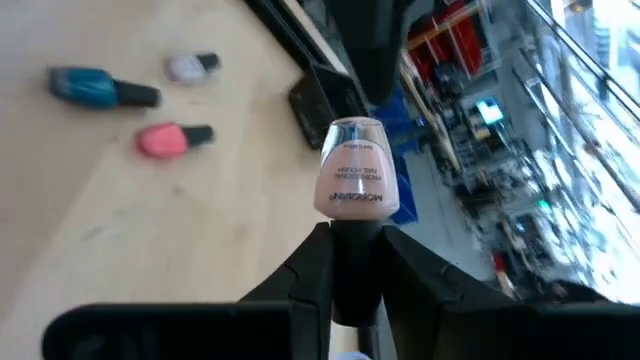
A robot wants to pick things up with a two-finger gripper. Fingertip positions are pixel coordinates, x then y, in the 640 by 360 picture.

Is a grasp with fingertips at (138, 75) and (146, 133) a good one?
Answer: No

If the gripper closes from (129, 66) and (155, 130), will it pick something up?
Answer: No

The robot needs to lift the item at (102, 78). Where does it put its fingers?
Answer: [[93, 59], [120, 130]]

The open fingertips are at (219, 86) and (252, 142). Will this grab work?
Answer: No

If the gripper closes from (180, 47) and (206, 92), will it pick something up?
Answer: Yes

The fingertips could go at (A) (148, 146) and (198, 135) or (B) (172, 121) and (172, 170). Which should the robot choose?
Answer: B

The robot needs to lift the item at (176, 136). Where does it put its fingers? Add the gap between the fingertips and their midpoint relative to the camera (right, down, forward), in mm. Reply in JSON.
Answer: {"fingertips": [[119, 150], [216, 134]], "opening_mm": 90, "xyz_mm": [-108, -31, 240]}

